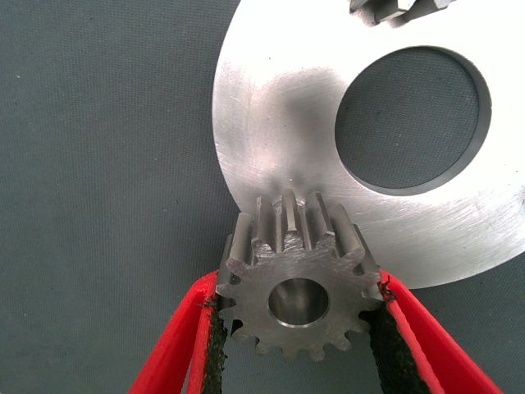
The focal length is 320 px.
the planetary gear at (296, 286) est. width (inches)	1.5
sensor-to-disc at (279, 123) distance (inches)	4.2
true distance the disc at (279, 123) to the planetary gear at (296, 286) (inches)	2.1
